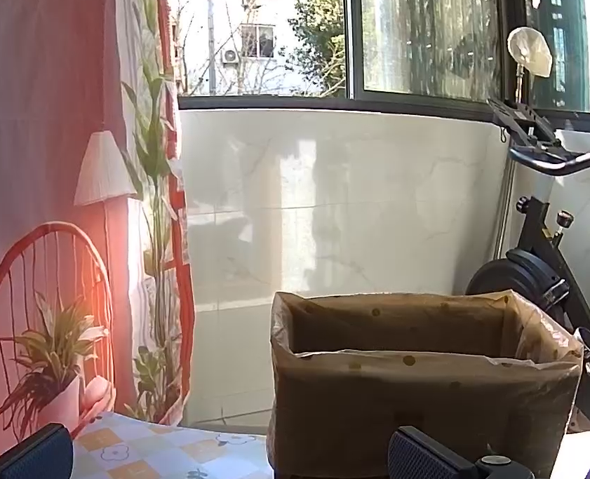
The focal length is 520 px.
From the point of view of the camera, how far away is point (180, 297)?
130.8 centimetres

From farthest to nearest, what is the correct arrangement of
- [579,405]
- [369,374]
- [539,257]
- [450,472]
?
1. [539,257]
2. [579,405]
3. [369,374]
4. [450,472]

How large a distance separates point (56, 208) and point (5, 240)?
0.137 meters

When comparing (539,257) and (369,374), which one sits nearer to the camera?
(369,374)

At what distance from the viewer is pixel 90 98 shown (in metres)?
0.793

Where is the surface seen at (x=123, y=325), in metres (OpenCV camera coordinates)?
(-0.330, 0.163, 0.964)

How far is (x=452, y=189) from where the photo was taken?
72.73 inches

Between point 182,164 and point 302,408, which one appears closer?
point 302,408

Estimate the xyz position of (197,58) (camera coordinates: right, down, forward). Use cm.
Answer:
(-28.5, -56.5, 154.0)

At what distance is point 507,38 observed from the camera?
1.948m

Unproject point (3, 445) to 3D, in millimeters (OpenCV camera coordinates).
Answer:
(-355, 247, 535)

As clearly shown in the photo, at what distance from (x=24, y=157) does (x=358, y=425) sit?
0.509m

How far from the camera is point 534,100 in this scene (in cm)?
195.9

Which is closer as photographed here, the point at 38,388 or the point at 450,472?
the point at 450,472

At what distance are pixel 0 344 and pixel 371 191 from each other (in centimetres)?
135.4

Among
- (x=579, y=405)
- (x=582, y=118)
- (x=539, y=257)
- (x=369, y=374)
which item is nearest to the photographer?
(x=369, y=374)

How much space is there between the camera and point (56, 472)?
11.3cm

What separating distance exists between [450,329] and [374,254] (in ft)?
3.774

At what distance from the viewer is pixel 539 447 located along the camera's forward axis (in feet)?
1.465

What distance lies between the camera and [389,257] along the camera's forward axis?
5.894ft

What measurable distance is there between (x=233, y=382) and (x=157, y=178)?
0.776 meters

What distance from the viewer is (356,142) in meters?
1.672

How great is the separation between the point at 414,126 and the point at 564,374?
1416mm
